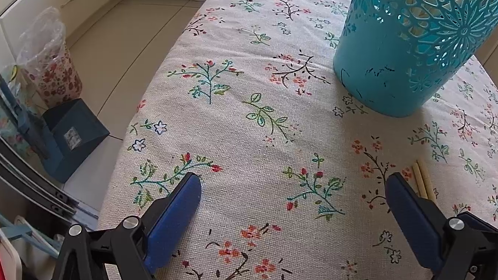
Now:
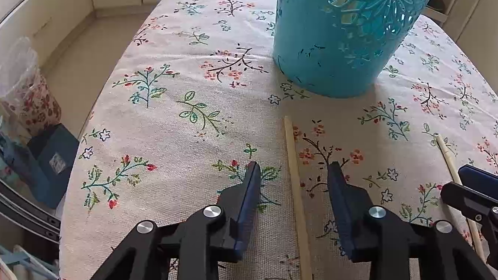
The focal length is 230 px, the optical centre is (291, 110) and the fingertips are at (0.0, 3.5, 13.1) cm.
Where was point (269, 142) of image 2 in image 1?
[335, 154]
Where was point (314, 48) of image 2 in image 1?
[384, 70]
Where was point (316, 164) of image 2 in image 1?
[375, 178]
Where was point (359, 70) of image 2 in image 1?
[417, 94]
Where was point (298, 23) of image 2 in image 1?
[373, 43]
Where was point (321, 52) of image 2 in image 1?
[389, 73]
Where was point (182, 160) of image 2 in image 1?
[250, 164]
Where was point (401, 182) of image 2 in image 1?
[440, 200]
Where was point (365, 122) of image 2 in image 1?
[414, 143]
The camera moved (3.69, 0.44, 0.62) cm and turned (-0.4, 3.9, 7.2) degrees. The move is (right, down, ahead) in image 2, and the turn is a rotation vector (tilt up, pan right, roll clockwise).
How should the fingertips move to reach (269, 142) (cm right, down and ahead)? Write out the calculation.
Same point in image 1: (335, 154)
Lens distortion: small
Without the rotation = (335, 154) rotated by (0.4, -3.9, -7.2) degrees = (324, 147)
Shift in x = 324 - 269 = 55 px
Pixels from centre = 324 - 291 = 33 px
Depth = (focal length * move right - pixels from centre * move ahead) / shift = (230 * 3.69 - 33 * 0.62) / 55 = (848.7 - 20.46) / 55 = 828.24 / 55 = 15.1 cm
Right of the camera = (x - centre x) * depth / focal length = (269 - 291) * 15.1 / 230 = -1.4 cm
Down from the camera = (y - centre y) * depth / focal length = (142 - 110) * 15.1 / 230 = 2.1 cm
Offset = (right, down, depth) - fingertips = (-1.4, 2.1, 15.1) - (0.0, 3.5, 13.1) = (-1.4, -1.4, 2.0) cm
Between the fingers? no
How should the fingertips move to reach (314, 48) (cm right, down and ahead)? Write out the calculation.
Same point in image 1: (384, 70)
Lens distortion: too large to triangulate
Depth by eye ≈ 15.5 cm
Right of the camera = (x - centre x) * depth / focal length = (314 - 291) * 15.5 / 230 = 1.6 cm
Down from the camera = (y - centre y) * depth / focal length = (48 - 110) * 15.5 / 230 = -4.2 cm
Offset = (right, down, depth) - fingertips = (1.6, -4.2, 15.5) - (0.0, 3.5, 13.1) = (1.6, -7.7, 2.4) cm
Between the fingers? no
